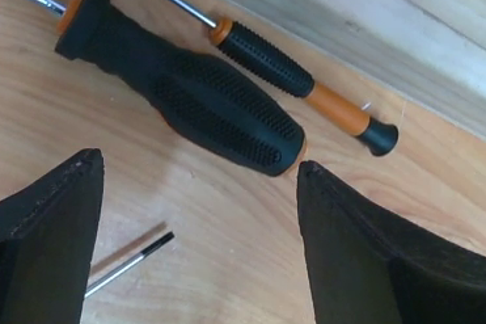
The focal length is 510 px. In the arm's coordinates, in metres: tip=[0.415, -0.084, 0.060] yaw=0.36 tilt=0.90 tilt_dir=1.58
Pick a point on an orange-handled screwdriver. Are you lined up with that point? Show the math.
Orange-handled screwdriver: pixel (249, 49)
Going straight down, the gripper lands at: (150, 148)
Offset right in the picture ≈ 0.033 m
Offset up in the picture ≈ 0.038 m
Picture right, in the arm's axes = (cos(yaw), sin(yaw)) = (cos(0.36), sin(0.36)) = (0.936, 0.352)
Picture up, in the arm's axes = (-sin(yaw), cos(yaw)) = (-0.352, 0.936)
Move = offset right · picture right + offset up · picture up = 0.033 · (0.936, 0.352) + 0.038 · (-0.352, 0.936) = (0.018, 0.047) m
New position = tip + move = (0.415, -0.084) + (0.018, 0.047) = (0.433, -0.037) m
Length of the move = √(0.018² + 0.047²) = 0.050 m
Lined up (within 0.02 m)? 0.050 ≥ 0.02, so no
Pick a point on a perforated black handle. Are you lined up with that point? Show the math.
Perforated black handle: pixel (208, 101)
Going straight down, the gripper lands at: (150, 148)
Offset right in the picture ≈ 0.011 m
Offset up in the picture ≈ 0.020 m
Picture right, in the arm's axes = (cos(yaw), sin(yaw)) = (cos(0.36), sin(0.36)) = (0.936, 0.352)
Picture up, in the arm's axes = (-sin(yaw), cos(yaw)) = (-0.352, 0.936)
Move = offset right · picture right + offset up · picture up = 0.011 · (0.936, 0.352) + 0.020 · (-0.352, 0.936) = (0.003, 0.023) m
New position = tip + move = (0.415, -0.084) + (0.003, 0.023) = (0.418, -0.061) m
Length of the move = √(0.003² + 0.023²) = 0.023 m
Lined up (within 0.02 m)? 0.023 ≥ 0.02, so no
